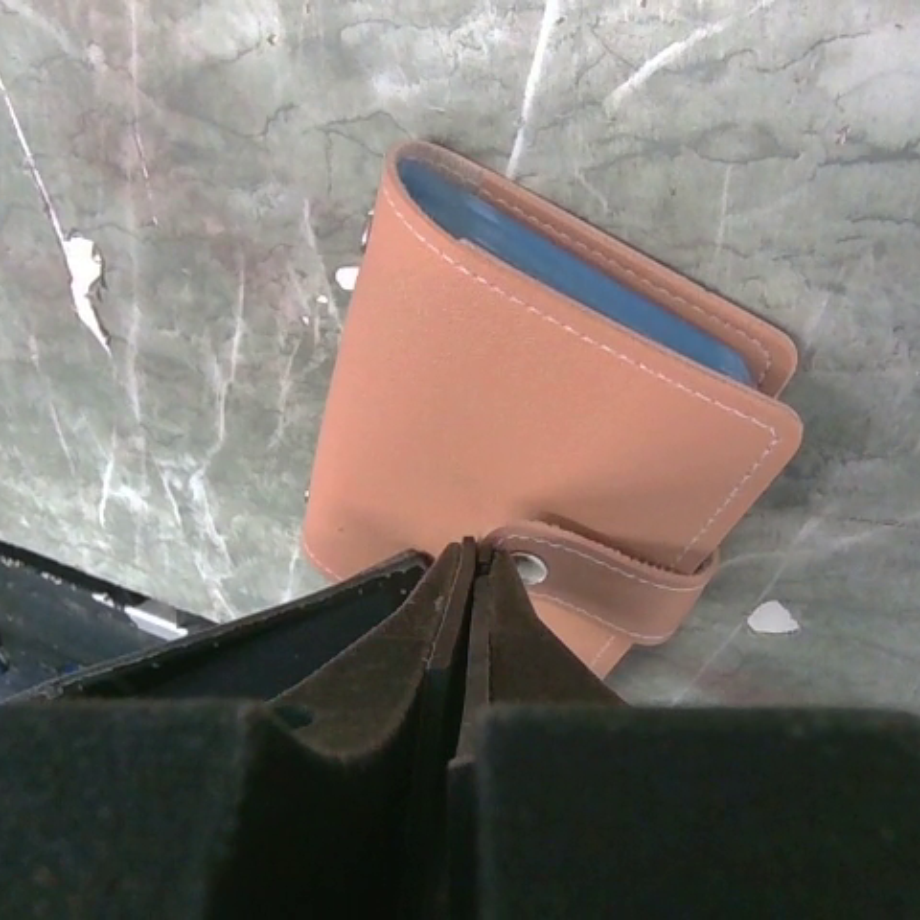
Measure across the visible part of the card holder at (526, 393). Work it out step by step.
Physical span ≈ 7.9 cm
Edges: (339, 346), (760, 495)
Apparent span = √((760 − 339)² + (495 − 346)²) = 447 px
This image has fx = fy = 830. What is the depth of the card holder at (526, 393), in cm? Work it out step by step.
Depth = focal length × physical span / apparent span = 830 × 7.9 / 447 = 14.7 cm
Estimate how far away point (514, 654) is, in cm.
9.2
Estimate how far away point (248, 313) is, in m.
0.182
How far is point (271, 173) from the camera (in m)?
0.157
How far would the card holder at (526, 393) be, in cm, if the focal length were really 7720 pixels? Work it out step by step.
Depth = focal length × physical span / apparent span = 7720 × 7.9 / 447 = 136.4 cm
